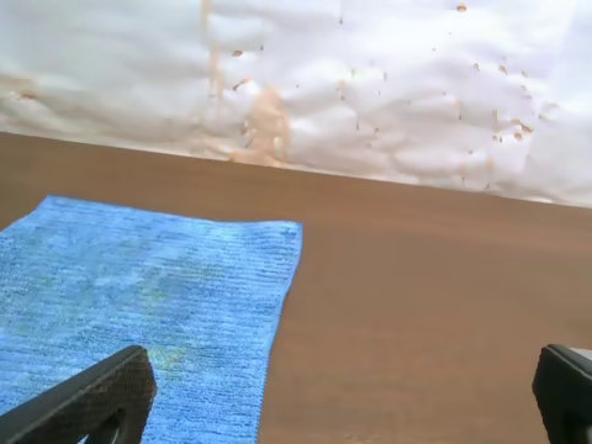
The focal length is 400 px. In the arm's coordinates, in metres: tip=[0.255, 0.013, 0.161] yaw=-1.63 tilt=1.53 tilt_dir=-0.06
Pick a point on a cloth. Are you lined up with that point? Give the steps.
Cloth: pixel (100, 278)
Where the gripper would land if it went straight down: below the image
Offset right in the image ≈ -0.207 m
Offset up in the image ≈ 0.209 m
Image right, in the arm's axes = (cos(yaw), sin(yaw)) = (cos(-1.63), sin(-1.63)) = (-0.059, -0.998)
Image up, in the arm's axes = (-sin(yaw), cos(yaw)) = (0.998, -0.059)
Move = offset right * image right + offset up * image up = -0.207 * (-0.059, -0.998) + 0.209 * (0.998, -0.059) = (0.221, 0.194) m
New position = tip + move = (0.255, 0.013) + (0.221, 0.194) = (0.476, 0.207) m
Distance to move = sqrt(0.221^2 + 0.194^2) = 0.294 m
Lined up (within 0.02 m)? 0.294 >= 0.02, so no
